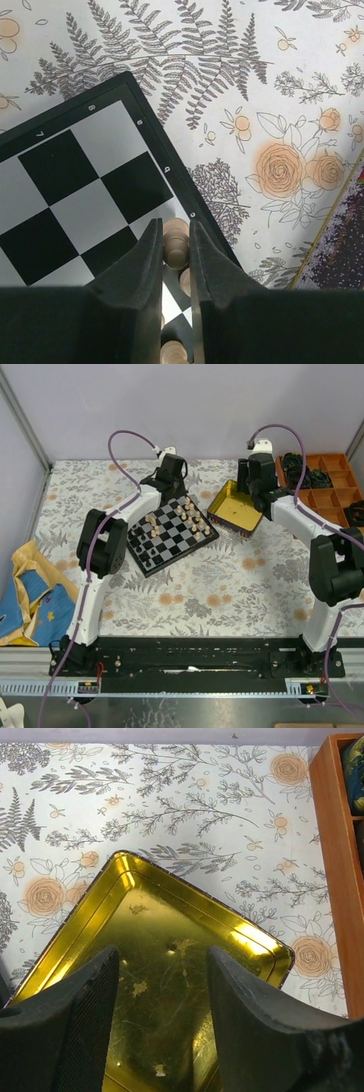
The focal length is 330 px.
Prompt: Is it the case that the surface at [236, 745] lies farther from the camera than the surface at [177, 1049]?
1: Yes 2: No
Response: 1: Yes

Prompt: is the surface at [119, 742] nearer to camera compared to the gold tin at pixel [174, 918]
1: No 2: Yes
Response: 1: No

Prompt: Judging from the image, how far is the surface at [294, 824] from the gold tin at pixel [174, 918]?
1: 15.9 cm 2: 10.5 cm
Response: 1: 15.9 cm

